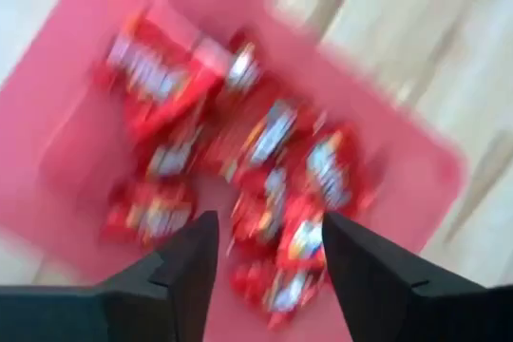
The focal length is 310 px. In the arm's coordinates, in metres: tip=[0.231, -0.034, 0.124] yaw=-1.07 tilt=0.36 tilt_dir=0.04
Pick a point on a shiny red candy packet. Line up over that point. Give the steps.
Shiny red candy packet: pixel (152, 210)
Spot straight below the gripper: (232, 193)
Error right in the image ≈ -0.056 m
Error up in the image ≈ -0.008 m
Image right, in the arm's axes = (cos(yaw), sin(yaw)) = (cos(-1.07), sin(-1.07)) = (0.480, -0.877)
Image up, in the arm's axes = (-sin(yaw), cos(yaw)) = (0.877, 0.480)
Move = error right * image right + error up * image up = -0.056 * (0.480, -0.877) + (-0.008) * (0.877, 0.480) = (-0.034, 0.045) m
New position = tip + move = (0.231, -0.034) + (-0.034, 0.045) = (0.197, 0.011) m
Distance to move = sqrt((-0.034)^2 + 0.045^2) = 0.056 m
Lined up before the move (within 0.02 m)? 0.056 >= 0.02, so no
